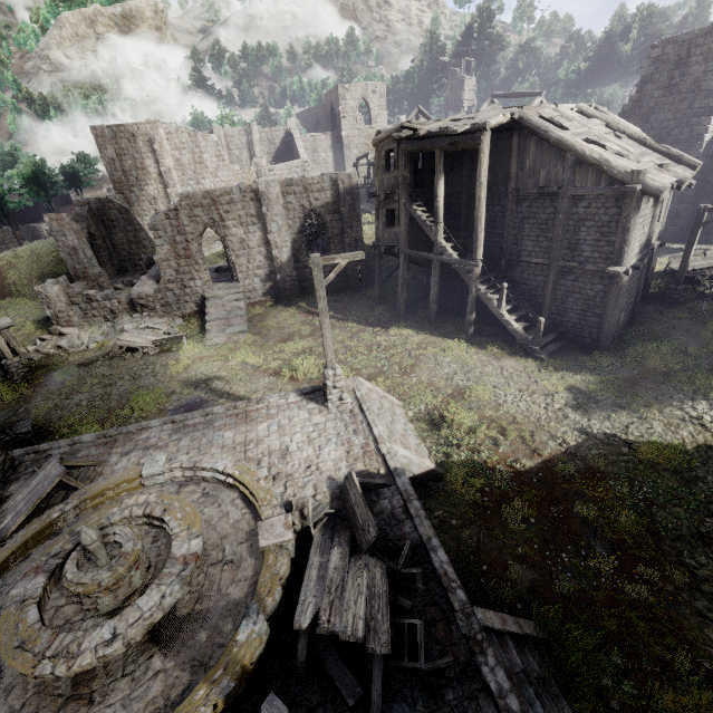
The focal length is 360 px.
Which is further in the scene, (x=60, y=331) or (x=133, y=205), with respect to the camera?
(x=133, y=205)

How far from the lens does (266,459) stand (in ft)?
32.3

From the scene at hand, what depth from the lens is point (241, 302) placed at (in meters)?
23.2

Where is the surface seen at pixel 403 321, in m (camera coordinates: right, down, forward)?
(2.72, -2.01, 20.78)

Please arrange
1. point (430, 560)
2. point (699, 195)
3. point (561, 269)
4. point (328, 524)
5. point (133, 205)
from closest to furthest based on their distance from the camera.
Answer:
point (430, 560)
point (328, 524)
point (561, 269)
point (699, 195)
point (133, 205)

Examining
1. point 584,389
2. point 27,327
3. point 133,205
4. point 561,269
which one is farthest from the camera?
point 133,205

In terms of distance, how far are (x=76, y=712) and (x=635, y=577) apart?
1051 cm

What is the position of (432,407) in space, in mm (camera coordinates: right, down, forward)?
(2882, 1950, 13578)

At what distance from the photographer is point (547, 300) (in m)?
16.6

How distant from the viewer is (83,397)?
16.7 m

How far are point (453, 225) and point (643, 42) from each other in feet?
209

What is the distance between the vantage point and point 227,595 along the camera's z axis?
6272mm

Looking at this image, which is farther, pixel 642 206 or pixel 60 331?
pixel 60 331

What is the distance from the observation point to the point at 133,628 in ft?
17.7

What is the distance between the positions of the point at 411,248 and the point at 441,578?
55.2ft

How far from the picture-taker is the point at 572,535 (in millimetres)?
8743

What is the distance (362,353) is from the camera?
17.8 metres

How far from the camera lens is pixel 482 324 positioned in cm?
1954

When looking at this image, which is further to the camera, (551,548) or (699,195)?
(699,195)

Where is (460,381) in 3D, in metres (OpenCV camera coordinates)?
(4.34, 1.03, 14.96)

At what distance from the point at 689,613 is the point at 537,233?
46.0 feet

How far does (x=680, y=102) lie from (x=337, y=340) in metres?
24.3

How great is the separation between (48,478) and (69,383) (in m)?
11.8
